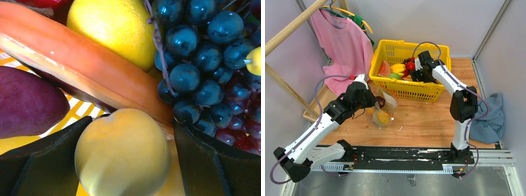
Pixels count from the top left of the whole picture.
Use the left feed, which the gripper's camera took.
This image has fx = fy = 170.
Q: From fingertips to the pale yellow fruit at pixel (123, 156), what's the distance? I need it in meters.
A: 0.062m
